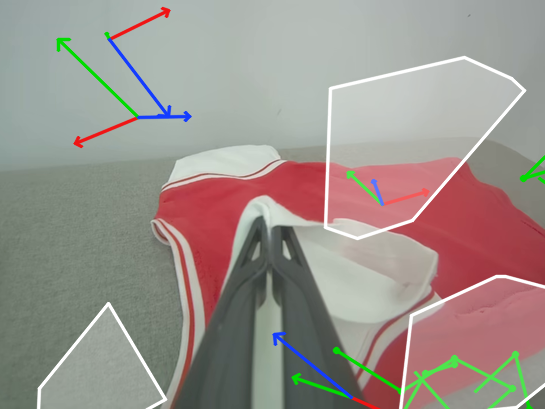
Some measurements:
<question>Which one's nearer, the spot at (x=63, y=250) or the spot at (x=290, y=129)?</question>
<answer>the spot at (x=63, y=250)</answer>
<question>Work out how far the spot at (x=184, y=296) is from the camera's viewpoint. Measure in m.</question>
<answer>approximately 0.197 m</answer>
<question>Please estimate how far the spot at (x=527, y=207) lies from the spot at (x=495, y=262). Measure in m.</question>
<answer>approximately 0.184 m</answer>
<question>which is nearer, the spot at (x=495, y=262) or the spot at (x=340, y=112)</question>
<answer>the spot at (x=495, y=262)</answer>
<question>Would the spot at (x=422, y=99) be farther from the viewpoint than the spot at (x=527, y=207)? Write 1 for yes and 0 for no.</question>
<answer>1</answer>
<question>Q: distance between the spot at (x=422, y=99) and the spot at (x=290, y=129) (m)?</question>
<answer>approximately 0.328 m</answer>
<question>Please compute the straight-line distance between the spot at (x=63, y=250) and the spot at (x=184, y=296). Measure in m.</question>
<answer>approximately 0.113 m</answer>
